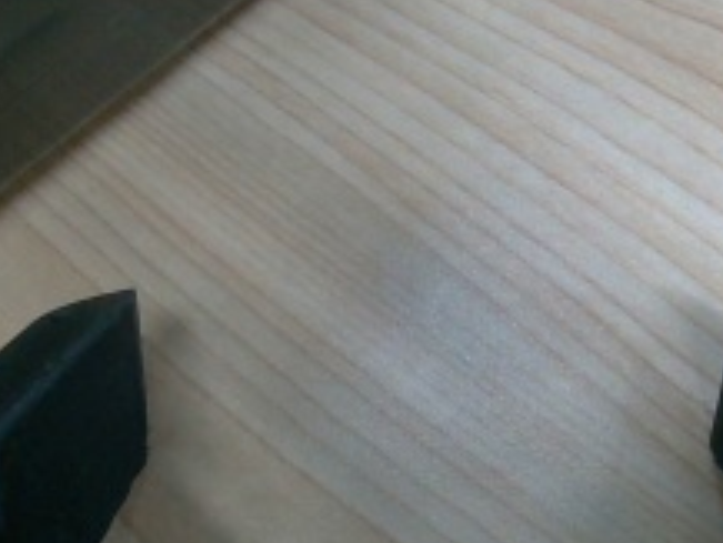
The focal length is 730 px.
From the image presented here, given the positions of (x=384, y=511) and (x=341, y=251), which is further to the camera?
(x=341, y=251)

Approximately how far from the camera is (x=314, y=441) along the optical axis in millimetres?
100

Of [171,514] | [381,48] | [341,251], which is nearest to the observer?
[171,514]

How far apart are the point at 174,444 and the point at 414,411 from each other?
0.034 metres

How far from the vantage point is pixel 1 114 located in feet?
0.424

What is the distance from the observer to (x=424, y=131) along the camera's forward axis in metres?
0.128

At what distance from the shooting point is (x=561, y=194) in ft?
0.397

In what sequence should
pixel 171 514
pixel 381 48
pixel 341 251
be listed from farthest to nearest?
pixel 381 48 > pixel 341 251 > pixel 171 514

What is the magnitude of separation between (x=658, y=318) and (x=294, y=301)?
55 millimetres

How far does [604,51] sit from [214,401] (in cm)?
9.6

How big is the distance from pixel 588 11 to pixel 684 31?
19 mm

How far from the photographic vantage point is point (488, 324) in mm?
109

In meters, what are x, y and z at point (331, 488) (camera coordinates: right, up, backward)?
(-0.004, -0.029, -0.097)

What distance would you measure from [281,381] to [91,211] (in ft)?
0.145

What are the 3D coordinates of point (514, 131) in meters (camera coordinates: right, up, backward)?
(0.027, 0.024, -0.128)

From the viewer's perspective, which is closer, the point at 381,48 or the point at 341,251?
the point at 341,251

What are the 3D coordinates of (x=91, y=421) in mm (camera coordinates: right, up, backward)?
(-28, -16, -75)

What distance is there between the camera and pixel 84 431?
73mm

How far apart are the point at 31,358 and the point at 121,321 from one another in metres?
0.013

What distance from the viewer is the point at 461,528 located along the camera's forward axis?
94mm

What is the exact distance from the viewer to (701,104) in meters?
0.131

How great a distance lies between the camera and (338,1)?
0.474 ft

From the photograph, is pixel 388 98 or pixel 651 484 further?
pixel 388 98
